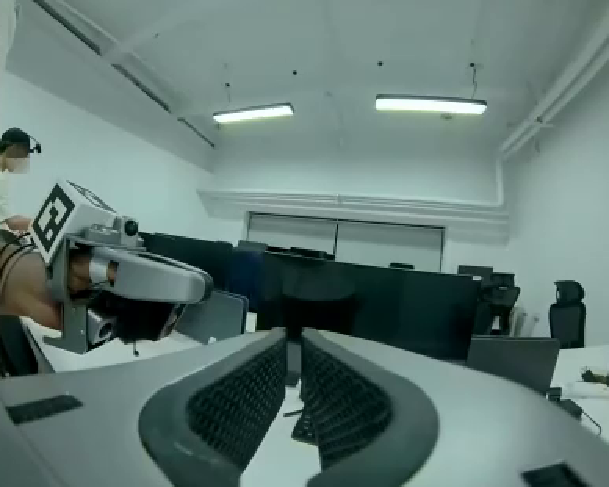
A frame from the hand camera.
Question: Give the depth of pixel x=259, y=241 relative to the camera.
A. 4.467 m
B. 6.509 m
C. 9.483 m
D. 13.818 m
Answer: A. 4.467 m

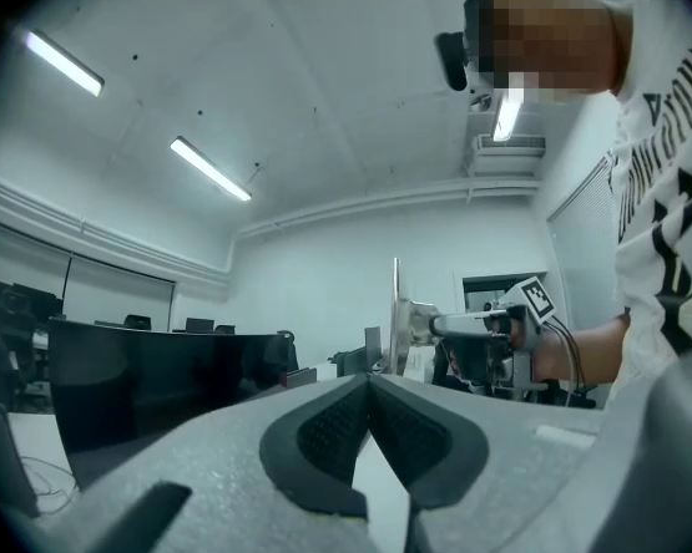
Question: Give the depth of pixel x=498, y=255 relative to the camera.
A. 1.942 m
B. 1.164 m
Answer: A. 1.942 m

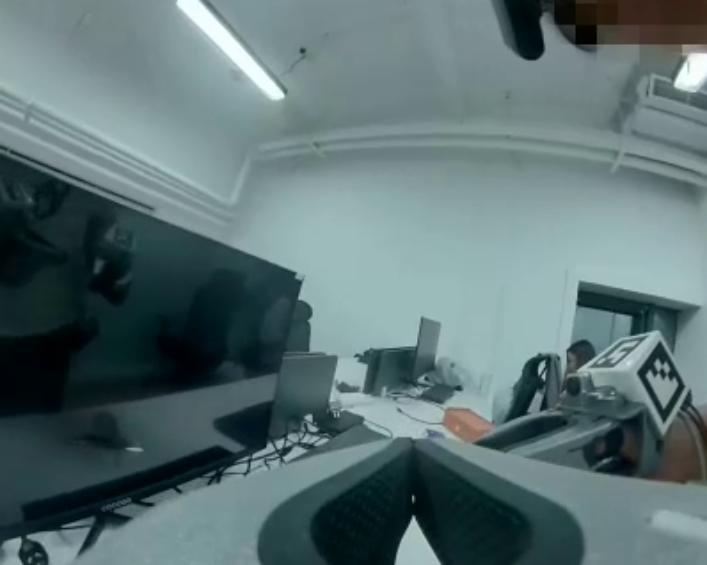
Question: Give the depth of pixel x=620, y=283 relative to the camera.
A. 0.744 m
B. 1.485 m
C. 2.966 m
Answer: B. 1.485 m

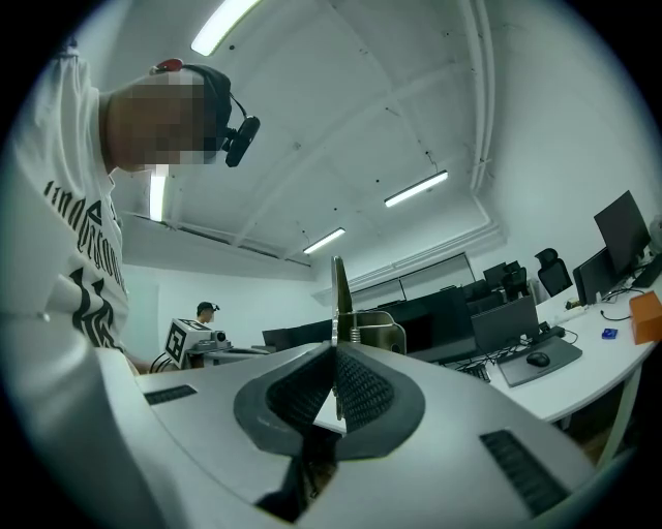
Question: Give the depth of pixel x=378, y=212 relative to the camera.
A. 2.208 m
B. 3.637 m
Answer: B. 3.637 m

